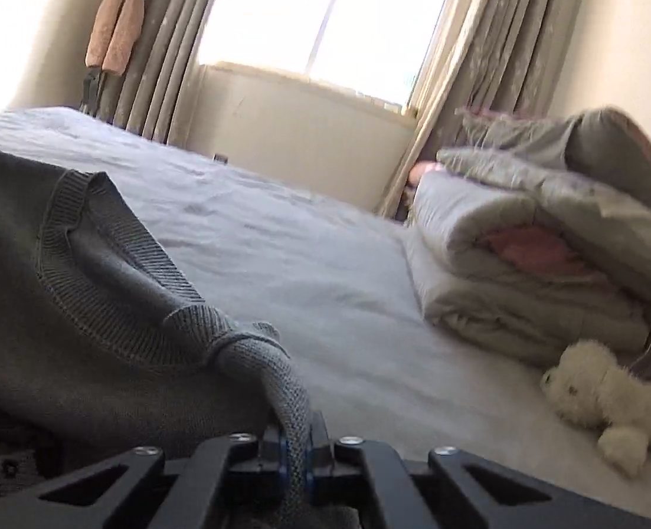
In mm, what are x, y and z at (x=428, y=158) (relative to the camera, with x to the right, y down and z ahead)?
(569, -586, 2321)

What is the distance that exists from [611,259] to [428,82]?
6.813 ft

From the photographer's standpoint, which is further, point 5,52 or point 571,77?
point 571,77

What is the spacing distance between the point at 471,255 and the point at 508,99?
2.006 meters

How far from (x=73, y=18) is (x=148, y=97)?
2.384ft

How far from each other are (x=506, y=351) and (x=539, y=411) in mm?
169

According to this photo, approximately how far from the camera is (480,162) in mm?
913

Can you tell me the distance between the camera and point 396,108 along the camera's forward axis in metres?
2.526

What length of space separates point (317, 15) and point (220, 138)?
99.1cm

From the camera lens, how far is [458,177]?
1.033 meters

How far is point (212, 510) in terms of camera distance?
0.206 feet

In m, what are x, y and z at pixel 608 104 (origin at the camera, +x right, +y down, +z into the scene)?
(1.238, -0.728, 1.528)

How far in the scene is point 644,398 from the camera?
0.460 meters

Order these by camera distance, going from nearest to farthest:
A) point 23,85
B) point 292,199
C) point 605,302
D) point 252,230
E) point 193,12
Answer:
point 605,302 < point 252,230 < point 292,199 < point 23,85 < point 193,12

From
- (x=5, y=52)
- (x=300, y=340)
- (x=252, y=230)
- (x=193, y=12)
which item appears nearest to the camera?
(x=300, y=340)

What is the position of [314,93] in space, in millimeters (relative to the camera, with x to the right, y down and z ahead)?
(-53, -1007, 2435)

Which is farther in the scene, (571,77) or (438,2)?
(438,2)

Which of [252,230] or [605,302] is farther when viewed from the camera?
[252,230]

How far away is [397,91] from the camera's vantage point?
2.527 m

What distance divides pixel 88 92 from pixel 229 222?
2.205 metres

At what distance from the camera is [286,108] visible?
2.472 m

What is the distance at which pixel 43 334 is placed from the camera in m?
0.155

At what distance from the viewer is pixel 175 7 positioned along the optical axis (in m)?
2.200
